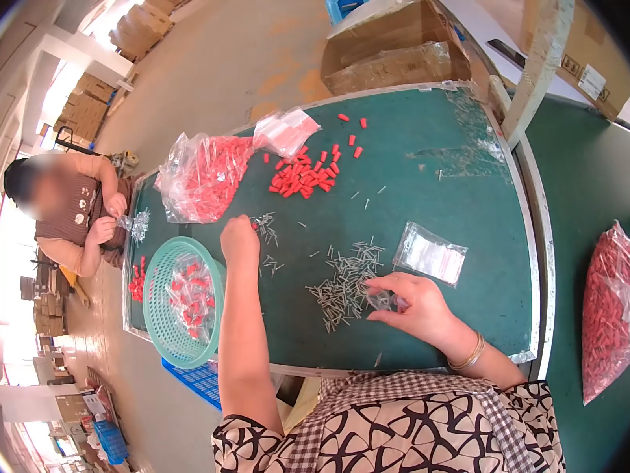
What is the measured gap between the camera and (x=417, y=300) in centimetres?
26.7

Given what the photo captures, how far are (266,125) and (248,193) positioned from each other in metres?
0.167

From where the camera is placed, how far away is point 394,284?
28.5 cm

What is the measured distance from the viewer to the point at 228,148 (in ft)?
1.756

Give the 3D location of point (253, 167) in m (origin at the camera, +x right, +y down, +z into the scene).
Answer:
(-0.143, -0.161, 0.537)

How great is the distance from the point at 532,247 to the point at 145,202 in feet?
3.537

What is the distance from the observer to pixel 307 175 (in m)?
0.472

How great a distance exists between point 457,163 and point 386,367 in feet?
1.273

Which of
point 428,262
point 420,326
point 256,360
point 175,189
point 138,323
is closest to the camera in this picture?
point 420,326

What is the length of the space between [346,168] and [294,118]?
17.8 centimetres

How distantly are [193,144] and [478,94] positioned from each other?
0.697 m

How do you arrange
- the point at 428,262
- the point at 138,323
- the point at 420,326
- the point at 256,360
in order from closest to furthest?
1. the point at 420,326
2. the point at 256,360
3. the point at 428,262
4. the point at 138,323

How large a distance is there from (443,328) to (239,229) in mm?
356

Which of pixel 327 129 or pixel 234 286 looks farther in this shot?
pixel 327 129

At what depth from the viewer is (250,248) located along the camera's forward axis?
0.400 meters

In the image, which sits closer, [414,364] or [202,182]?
[414,364]

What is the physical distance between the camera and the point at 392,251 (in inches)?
15.48

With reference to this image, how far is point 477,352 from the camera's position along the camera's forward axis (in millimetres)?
256

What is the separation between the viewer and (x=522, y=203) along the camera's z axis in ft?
1.046

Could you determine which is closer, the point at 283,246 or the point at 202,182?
the point at 283,246

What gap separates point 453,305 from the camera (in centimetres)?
34.5

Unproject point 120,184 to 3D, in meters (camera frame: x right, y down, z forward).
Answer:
(-0.841, -0.241, 0.786)

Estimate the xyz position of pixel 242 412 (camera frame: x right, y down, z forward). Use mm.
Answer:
(-94, 230, 246)
